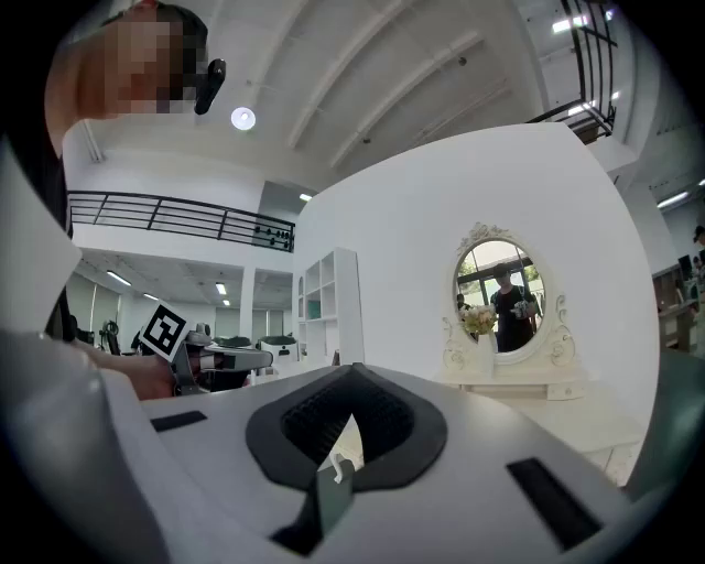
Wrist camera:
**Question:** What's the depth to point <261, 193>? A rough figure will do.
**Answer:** 3.7 m

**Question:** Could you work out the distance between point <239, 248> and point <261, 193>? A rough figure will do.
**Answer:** 1.9 m

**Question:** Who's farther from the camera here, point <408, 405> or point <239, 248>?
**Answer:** point <239, 248>

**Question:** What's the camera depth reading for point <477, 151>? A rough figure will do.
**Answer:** 0.7 m

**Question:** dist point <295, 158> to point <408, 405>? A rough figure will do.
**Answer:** 5.8 m

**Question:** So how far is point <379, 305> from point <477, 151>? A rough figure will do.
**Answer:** 1.3 m

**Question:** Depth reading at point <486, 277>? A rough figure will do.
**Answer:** 0.7 m

